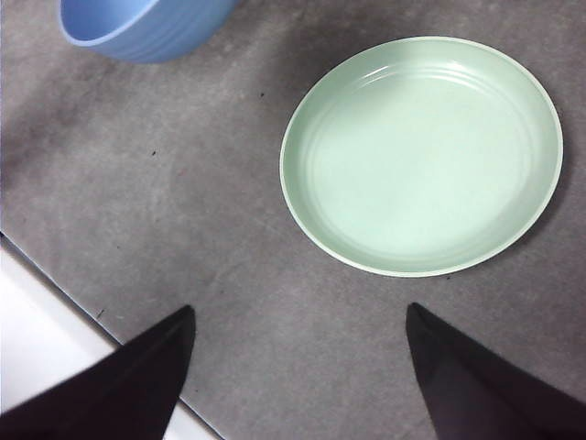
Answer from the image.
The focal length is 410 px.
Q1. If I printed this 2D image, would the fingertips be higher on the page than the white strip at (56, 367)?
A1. Yes.

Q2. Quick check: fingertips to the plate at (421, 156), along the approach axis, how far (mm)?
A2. That'd be 218 millimeters.

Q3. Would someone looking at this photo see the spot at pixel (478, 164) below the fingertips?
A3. No.

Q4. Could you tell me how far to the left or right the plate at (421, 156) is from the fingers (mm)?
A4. Estimate: 95 millimeters right.

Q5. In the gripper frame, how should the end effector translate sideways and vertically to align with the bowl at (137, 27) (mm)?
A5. Shift 93 millimeters left and 88 millimeters up.

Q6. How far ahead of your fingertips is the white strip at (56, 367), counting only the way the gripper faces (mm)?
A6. The white strip at (56, 367): 177 millimeters.

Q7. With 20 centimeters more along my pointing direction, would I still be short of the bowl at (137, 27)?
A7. No

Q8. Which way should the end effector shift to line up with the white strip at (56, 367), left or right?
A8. Confirmed: left.

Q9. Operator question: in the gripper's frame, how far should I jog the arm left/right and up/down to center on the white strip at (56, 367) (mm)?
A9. You'd move 207 millimeters left and 171 millimeters down.

